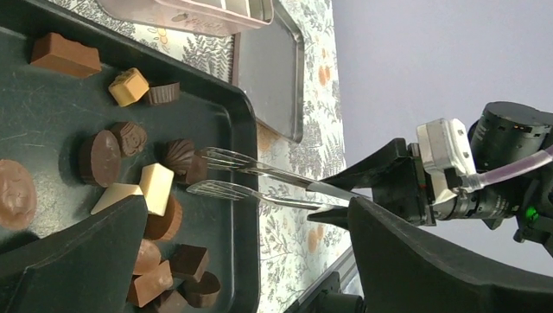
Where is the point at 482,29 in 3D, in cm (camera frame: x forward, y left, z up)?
(75.0, -40.4, 24.9)

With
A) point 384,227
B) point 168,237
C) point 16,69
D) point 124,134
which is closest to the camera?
point 384,227

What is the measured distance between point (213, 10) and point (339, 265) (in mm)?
562

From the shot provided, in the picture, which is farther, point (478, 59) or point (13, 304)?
point (478, 59)

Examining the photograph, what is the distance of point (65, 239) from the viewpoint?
0.298ft

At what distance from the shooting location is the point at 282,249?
19.72 inches

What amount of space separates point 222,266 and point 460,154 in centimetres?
24.0

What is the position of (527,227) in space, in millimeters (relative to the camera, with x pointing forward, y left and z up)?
(371, -242, -69)

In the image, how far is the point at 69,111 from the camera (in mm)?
229

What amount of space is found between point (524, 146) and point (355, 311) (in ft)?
1.06

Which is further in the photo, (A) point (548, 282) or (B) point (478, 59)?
(B) point (478, 59)

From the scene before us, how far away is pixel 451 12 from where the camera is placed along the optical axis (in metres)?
0.77

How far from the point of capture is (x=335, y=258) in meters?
0.70

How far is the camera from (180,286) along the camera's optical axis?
310 millimetres

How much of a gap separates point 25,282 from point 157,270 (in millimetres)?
216

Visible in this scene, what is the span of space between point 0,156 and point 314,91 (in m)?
0.53

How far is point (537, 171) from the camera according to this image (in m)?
0.36

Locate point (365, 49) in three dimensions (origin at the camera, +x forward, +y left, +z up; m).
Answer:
(0.842, -0.199, 0.239)

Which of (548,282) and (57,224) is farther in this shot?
(57,224)

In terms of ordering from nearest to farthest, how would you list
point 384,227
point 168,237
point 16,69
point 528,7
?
point 384,227 < point 16,69 < point 168,237 < point 528,7

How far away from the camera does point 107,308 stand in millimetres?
106

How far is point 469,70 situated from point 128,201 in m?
0.80

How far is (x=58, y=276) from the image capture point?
0.08m
